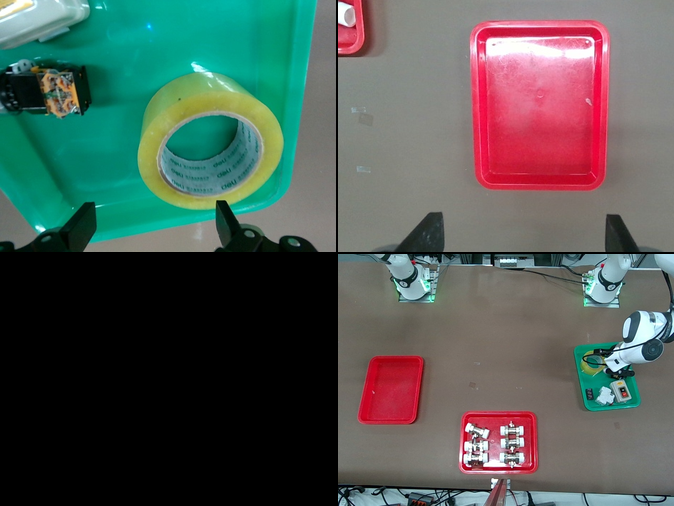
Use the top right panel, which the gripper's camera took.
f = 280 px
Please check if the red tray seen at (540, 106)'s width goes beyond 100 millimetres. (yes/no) Yes.
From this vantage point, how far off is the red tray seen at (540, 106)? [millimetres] Around 564 millimetres.
